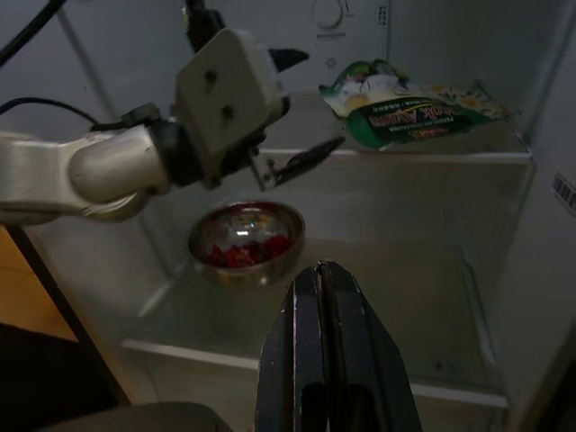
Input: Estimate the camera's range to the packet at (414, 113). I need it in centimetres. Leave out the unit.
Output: 33.5
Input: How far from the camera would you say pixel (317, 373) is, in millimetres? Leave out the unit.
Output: 68
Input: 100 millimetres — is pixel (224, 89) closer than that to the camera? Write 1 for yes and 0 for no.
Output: 0
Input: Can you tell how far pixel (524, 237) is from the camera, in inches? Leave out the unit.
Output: 13.3
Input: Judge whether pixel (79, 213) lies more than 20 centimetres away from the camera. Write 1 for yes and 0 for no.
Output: 1
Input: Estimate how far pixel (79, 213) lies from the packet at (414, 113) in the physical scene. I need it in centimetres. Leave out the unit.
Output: 29.1
